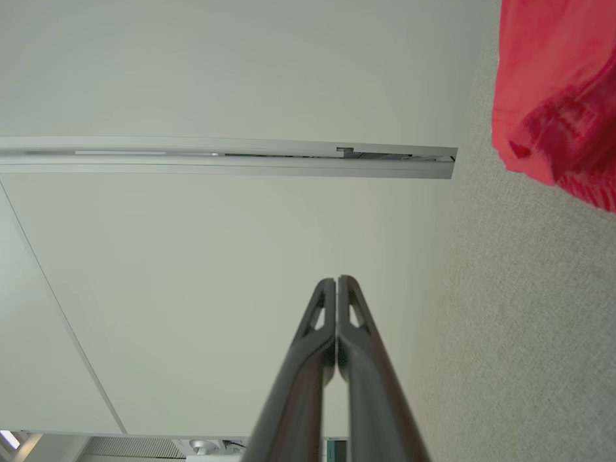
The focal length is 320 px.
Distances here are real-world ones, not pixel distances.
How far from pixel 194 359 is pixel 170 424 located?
1.091ft

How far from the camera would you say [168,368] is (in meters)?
0.967

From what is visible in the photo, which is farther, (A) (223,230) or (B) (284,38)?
(A) (223,230)

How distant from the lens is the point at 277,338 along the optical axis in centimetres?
90.4

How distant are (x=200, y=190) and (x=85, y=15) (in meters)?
0.357

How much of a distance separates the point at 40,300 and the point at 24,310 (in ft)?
0.222

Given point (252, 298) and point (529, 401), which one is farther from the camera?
point (252, 298)

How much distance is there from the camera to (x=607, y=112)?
0.084 metres

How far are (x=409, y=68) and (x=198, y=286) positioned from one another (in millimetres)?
683

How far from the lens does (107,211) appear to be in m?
0.737

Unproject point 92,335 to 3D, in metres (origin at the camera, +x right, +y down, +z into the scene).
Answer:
(-0.592, 0.287, 0.915)

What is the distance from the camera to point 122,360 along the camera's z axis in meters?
0.958

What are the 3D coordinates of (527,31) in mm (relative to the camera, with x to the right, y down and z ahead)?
(104, -95, 142)

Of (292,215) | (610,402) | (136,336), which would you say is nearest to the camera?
(610,402)

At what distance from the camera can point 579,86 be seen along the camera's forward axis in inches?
3.28

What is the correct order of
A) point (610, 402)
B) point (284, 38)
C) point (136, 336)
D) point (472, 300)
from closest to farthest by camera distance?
1. point (610, 402)
2. point (472, 300)
3. point (284, 38)
4. point (136, 336)

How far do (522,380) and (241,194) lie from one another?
0.612 meters

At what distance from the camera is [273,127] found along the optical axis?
0.664 meters

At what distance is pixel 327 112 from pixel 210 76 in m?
0.231

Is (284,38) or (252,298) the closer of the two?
(284,38)

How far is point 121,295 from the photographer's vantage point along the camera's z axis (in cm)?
84.9

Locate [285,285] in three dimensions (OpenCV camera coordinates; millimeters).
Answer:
(-56, 138, 822)

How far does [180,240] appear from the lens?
0.766m
